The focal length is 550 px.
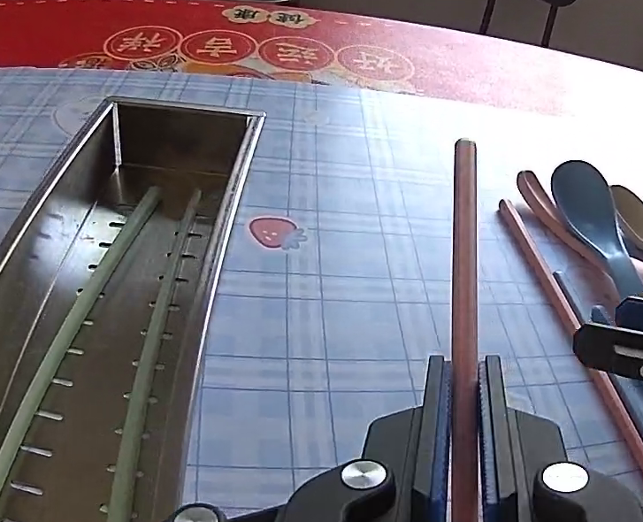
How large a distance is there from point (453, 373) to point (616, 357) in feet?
0.297

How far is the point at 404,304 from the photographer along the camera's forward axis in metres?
0.252

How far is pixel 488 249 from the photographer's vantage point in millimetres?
289

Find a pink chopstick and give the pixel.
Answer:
(463, 280)

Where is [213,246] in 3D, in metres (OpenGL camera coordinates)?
(-0.042, 0.005, -0.209)

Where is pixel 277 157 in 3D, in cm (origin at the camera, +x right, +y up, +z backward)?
(-2.9, 6.3, -33.3)

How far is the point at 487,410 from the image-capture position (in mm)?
99

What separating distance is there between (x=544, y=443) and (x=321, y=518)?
4.1cm

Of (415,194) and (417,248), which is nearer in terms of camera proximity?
(417,248)

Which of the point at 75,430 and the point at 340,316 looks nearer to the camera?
the point at 75,430

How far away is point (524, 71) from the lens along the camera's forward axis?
51.4 centimetres

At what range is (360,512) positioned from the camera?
0.077 meters

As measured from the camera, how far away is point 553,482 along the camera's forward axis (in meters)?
0.073

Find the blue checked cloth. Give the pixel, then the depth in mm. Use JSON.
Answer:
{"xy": [333, 209], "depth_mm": 302}

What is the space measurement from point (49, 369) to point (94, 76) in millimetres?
275

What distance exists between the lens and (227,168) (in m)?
0.304

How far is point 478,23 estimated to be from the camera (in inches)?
48.70

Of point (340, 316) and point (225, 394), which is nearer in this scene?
point (225, 394)

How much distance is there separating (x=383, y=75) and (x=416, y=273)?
0.245 m
